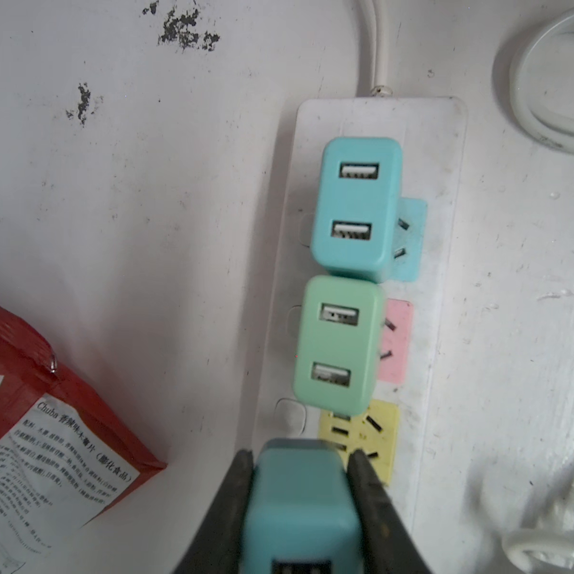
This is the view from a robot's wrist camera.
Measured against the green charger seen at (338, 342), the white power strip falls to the right in the image.
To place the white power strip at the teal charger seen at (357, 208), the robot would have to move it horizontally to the left in the image.
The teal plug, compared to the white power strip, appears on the left side in the image.
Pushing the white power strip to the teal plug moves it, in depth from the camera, closer
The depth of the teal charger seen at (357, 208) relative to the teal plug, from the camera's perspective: farther.
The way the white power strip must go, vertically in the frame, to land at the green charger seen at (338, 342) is down.
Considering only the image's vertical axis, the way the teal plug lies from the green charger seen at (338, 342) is down.
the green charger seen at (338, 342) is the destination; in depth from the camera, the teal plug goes farther
